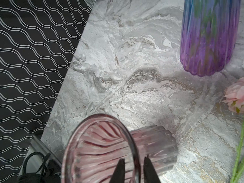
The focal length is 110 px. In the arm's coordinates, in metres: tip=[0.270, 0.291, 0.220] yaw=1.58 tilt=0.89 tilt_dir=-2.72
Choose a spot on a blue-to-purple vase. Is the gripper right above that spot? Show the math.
Blue-to-purple vase: pixel (208, 35)
Spot straight below the gripper: (136, 165)
Offset right in the picture ≈ 0.090 m
Offset up in the picture ≈ 0.178 m
Picture right, in the arm's axes = (cos(yaw), sin(yaw)) = (cos(1.58), sin(1.58)) = (-0.009, 1.000)
Picture up, in the arm's axes = (-sin(yaw), cos(yaw)) = (-1.000, -0.009)
Move = offset right × picture right + offset up × picture up = 0.090 × (-0.009, 1.000) + 0.178 × (-1.000, -0.009) = (-0.179, 0.088) m
New position = tip + move = (0.270, 0.291) + (-0.179, 0.088) = (0.091, 0.379) m
Distance to move = √((-0.179)² + 0.088²) = 0.199 m
Lined up (within 0.02 m)? 0.199 ≥ 0.02, so no
